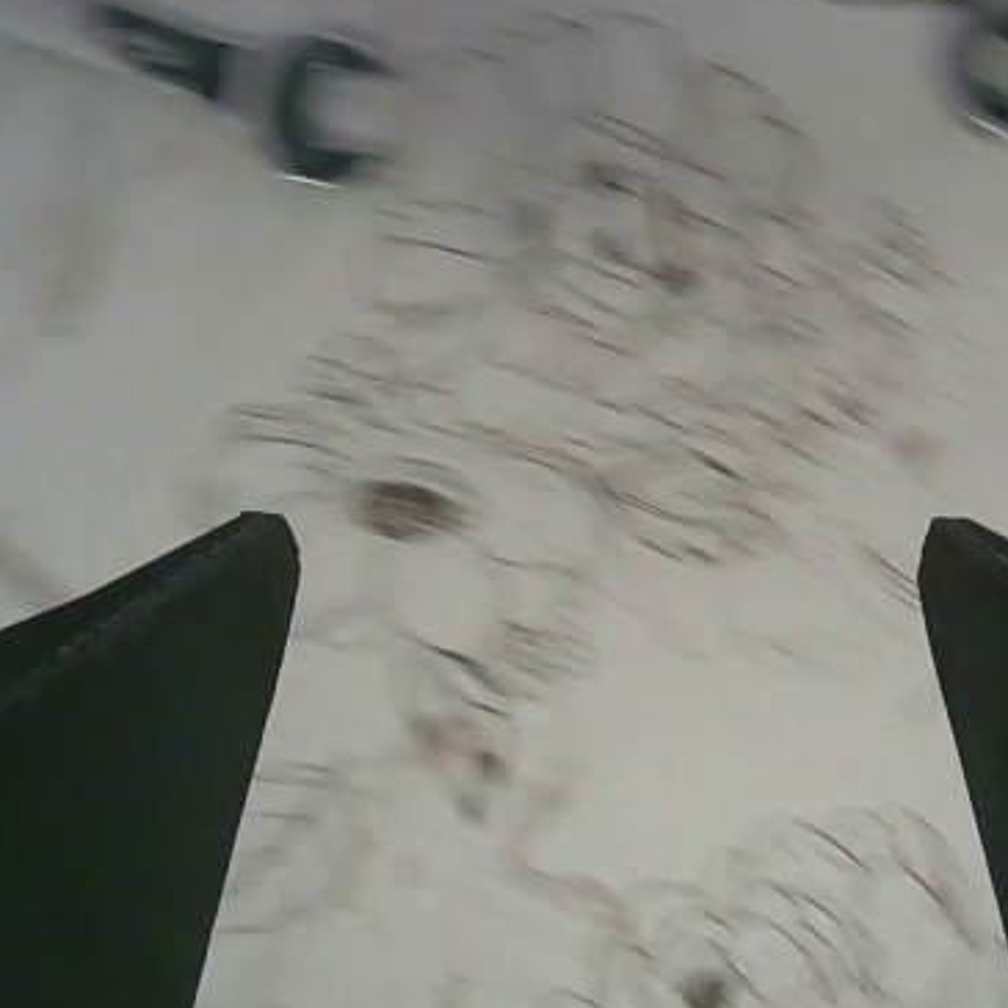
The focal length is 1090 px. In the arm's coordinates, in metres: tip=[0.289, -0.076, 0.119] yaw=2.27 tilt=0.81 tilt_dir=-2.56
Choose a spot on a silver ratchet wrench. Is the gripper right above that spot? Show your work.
Silver ratchet wrench: pixel (313, 92)
Going straight down, the gripper lands at: (535, 445)
Gap right in the image ≈ -0.051 m
Gap up in the image ≈ 0.084 m
Image right, in the arm's axes = (cos(yaw), sin(yaw)) = (cos(2.27), sin(2.27)) = (-0.644, 0.765)
Image up, in the arm's axes = (-sin(yaw), cos(yaw)) = (-0.765, -0.644)
Move = gap right * image right + gap up * image up = -0.051 * (-0.644, 0.765) + 0.084 * (-0.765, -0.644) = (-0.031, -0.093) m
New position = tip + move = (0.289, -0.076) + (-0.031, -0.093) = (0.258, -0.169) m
Distance to move = sqrt((-0.031)^2 + (-0.093)^2) = 0.098 m
Lined up (within 0.02 m)? 0.098 >= 0.02, so no
